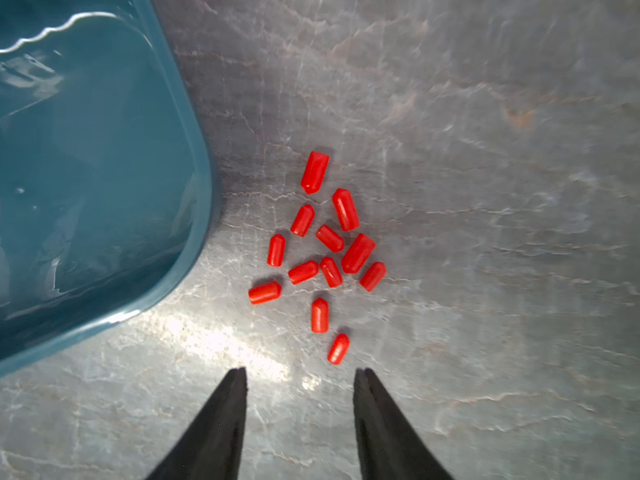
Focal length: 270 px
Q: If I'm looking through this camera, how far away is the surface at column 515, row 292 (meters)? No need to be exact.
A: 0.19 meters
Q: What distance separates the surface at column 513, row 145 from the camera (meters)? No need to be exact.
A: 0.18 meters
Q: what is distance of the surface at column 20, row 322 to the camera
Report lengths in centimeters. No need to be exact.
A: 15 centimeters
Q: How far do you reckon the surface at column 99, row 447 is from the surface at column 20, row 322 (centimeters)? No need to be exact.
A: 9 centimeters
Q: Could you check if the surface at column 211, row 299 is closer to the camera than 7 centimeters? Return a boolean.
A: false
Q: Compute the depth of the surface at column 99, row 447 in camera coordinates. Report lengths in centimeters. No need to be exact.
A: 17 centimeters
